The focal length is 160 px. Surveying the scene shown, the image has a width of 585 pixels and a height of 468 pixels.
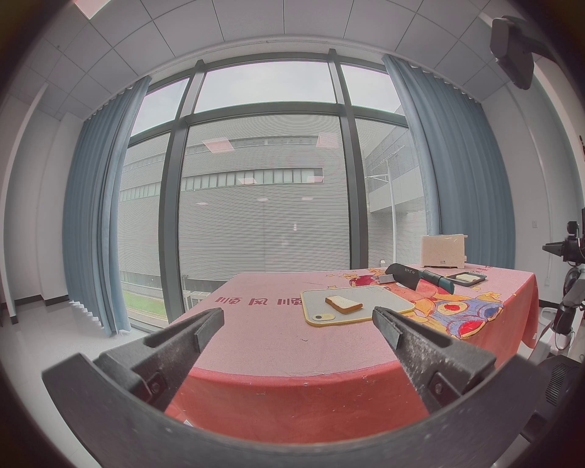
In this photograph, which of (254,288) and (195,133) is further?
(195,133)

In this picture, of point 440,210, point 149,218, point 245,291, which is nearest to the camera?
point 245,291

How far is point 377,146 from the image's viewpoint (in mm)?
1125

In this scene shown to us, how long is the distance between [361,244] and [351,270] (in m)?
0.376

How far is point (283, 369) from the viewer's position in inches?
6.58

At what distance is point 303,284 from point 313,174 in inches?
33.53

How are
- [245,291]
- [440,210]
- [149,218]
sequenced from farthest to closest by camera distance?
[149,218] > [440,210] > [245,291]

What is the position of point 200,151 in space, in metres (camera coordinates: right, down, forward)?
(-0.769, -0.678, 1.153)

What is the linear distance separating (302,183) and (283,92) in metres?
0.901

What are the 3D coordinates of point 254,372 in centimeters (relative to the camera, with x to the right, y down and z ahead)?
(-4.8, 17.6, 15.9)

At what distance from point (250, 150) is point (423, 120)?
144.1cm

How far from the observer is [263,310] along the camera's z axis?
13.69 inches

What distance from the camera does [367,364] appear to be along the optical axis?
162 millimetres

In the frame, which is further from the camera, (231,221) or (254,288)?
(231,221)

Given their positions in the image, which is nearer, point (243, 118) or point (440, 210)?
point (440, 210)

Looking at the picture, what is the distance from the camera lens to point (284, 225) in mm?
1139

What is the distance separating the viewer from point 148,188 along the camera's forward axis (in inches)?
43.74

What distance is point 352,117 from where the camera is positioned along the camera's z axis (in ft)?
3.512

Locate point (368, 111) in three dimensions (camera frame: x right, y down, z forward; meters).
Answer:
(0.654, -1.046, 1.110)

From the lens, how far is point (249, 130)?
1.146 meters

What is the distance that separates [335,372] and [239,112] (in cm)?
160.5

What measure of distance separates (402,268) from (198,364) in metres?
0.585

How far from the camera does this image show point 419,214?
110.4 centimetres
